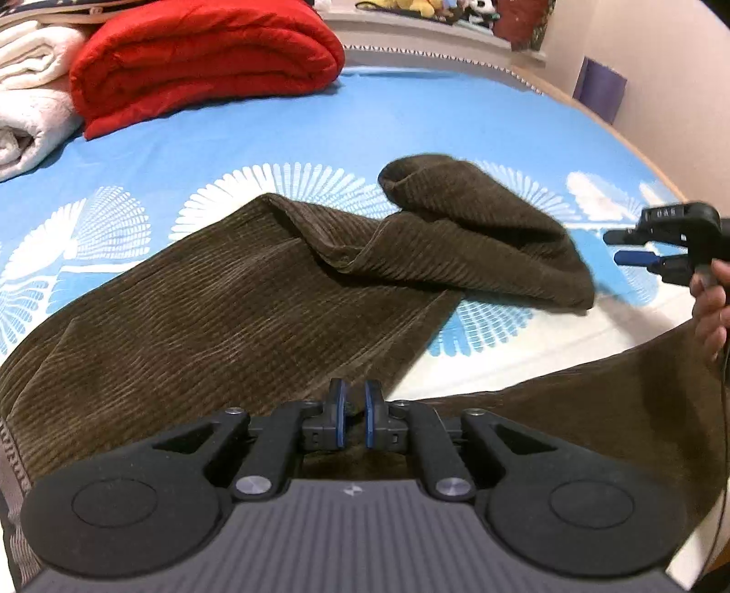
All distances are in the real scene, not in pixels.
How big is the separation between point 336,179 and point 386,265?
198mm

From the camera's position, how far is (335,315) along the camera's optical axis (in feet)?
0.914

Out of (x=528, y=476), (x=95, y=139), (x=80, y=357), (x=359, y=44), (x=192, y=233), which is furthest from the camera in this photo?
(x=359, y=44)

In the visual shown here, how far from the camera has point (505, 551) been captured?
0.134 feet

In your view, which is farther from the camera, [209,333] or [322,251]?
[322,251]

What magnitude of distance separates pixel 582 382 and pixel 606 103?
53.94 inches

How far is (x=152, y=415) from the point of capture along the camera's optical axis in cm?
20.8

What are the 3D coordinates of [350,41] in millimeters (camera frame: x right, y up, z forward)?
(-18, 924, 918)

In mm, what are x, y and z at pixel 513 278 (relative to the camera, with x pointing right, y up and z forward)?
(151, 27, 301)

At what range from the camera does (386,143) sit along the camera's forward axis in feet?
1.676

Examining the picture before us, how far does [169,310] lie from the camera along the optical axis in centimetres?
26.5

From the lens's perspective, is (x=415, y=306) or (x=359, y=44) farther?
(x=359, y=44)

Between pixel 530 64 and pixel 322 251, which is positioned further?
pixel 530 64

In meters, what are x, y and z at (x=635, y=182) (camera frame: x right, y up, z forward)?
(0.705, 0.312, 0.594)

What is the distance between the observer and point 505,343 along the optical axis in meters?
0.304

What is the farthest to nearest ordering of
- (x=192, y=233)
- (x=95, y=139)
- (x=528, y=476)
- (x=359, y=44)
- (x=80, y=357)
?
(x=359, y=44) > (x=95, y=139) > (x=192, y=233) > (x=80, y=357) > (x=528, y=476)

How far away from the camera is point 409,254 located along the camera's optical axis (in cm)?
29.9

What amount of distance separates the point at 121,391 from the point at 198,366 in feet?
0.236

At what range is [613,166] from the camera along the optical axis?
0.619m

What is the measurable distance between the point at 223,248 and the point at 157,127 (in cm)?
43.3

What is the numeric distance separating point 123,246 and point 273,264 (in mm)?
203

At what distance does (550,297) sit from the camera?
1.024ft

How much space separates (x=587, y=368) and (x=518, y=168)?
15.86 inches
